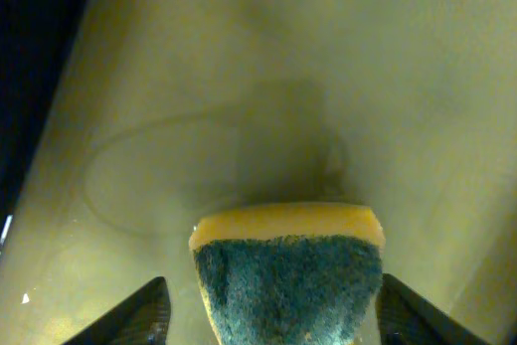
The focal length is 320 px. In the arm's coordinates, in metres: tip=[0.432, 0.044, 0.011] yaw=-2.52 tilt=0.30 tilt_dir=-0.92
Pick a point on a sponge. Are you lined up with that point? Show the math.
Sponge: pixel (288, 266)
Going straight down, the gripper lands at: (272, 294)
Offset right in the picture ≈ 0.004 m
Offset up in the picture ≈ 0.014 m
Picture right, in the arm's axes = (cos(yaw), sin(yaw)) = (cos(-2.52), sin(-2.52)) = (-0.813, -0.582)
Picture up, in the arm's axes = (-sin(yaw), cos(yaw)) = (0.582, -0.813)
Move = offset right · picture right + offset up · picture up = 0.004 · (-0.813, -0.582) + 0.014 · (0.582, -0.813) = (0.005, -0.014) m
Goal = tip + move = (0.432, 0.044) + (0.005, -0.014) = (0.437, 0.030) m
Length of the move = √(0.005² + (-0.014)²) = 0.015 m
Lined up (within 0.02 m)? 0.015 < 0.02, so yes
